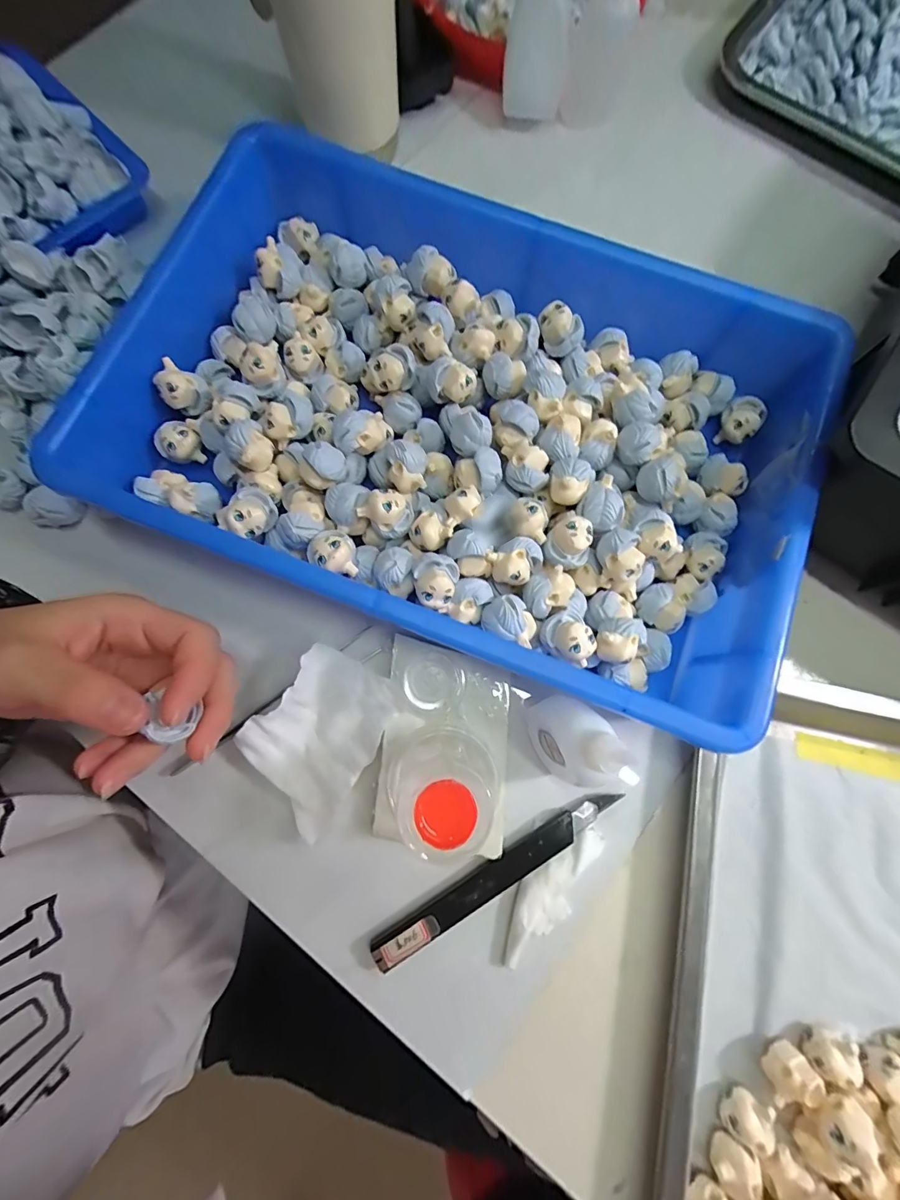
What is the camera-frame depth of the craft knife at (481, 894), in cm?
23.0
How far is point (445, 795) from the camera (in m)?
0.177
